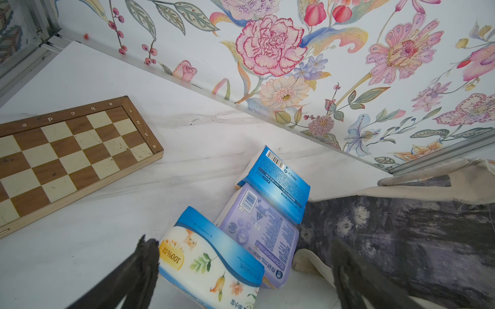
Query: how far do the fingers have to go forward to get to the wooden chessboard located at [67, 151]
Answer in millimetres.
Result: 150
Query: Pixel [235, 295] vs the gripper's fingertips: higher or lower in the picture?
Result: lower
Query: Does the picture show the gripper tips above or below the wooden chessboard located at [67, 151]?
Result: below
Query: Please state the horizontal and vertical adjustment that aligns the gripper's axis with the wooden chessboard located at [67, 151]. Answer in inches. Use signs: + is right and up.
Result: [-9.6, -0.8]
